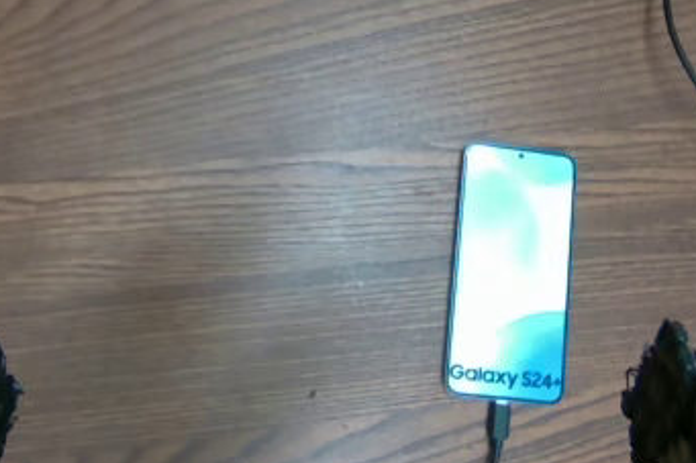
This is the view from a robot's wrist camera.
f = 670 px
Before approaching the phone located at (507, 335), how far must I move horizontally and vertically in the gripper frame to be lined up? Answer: 4.2 in right, 8.6 in down
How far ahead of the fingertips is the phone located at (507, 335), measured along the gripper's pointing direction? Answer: 9.7 in
